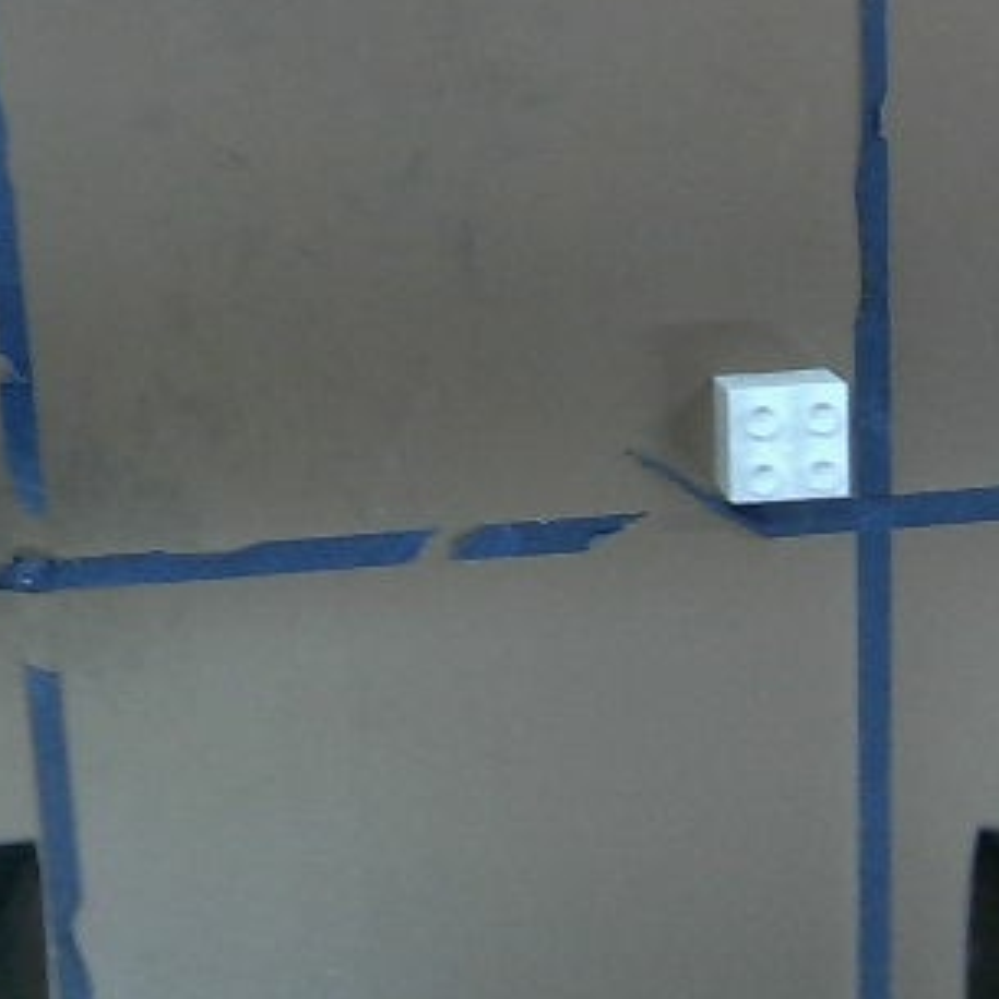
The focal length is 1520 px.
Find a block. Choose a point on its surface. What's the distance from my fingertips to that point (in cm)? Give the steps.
Where the fingertips would meet: pixel (498, 872), depth: about 16.0 cm
Block: pixel (784, 424), depth: about 40.7 cm
Ahead = object depth - fingertip depth = 40.7 - 16.0 = 24.7 cm
Right of the fingertips: about 9.4 cm
Down from the fingertips: about -3.1 cm
Total distance = sqrt(ahead^2 + right^2 + down^2) = sqrt(24.7^2 + 9.4^2 + (-3.1)^2) = 26.6 cm
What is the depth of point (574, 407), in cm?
42.7
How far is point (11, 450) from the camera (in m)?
0.428
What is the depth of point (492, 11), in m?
0.408
